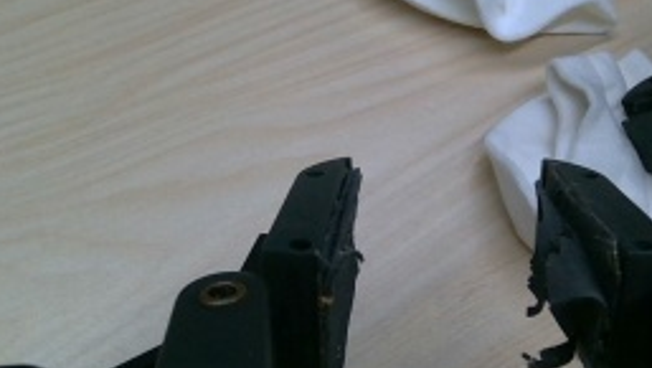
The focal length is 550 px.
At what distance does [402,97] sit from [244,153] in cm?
5.8

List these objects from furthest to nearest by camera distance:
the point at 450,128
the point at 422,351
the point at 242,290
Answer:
the point at 450,128, the point at 422,351, the point at 242,290

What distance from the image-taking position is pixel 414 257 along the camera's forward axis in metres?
0.157

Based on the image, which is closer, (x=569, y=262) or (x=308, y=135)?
(x=569, y=262)

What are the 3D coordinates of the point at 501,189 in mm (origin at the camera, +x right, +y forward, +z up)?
(55, 169, -2)

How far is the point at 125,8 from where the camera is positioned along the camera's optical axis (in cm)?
21.4

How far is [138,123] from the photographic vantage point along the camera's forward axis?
18.3cm

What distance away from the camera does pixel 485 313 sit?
148 millimetres

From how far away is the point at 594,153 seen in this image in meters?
0.163

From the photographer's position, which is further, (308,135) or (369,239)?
(308,135)

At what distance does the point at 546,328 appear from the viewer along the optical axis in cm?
14.5

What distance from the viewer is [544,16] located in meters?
0.200

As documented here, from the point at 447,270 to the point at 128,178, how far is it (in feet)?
0.319

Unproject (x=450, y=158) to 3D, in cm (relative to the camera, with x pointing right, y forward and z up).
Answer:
(4.1, 17.8, 0.8)

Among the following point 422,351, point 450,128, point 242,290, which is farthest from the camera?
point 450,128

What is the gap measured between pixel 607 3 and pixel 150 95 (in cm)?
17.9

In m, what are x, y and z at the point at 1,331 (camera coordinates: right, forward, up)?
(-0.078, 0.145, -0.036)

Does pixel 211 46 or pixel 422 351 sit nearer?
pixel 422 351

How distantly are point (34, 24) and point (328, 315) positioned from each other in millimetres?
184

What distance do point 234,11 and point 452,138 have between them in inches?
3.84

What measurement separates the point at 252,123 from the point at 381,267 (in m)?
0.065

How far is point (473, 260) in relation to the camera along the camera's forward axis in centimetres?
15.7

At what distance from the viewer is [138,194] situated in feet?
0.550
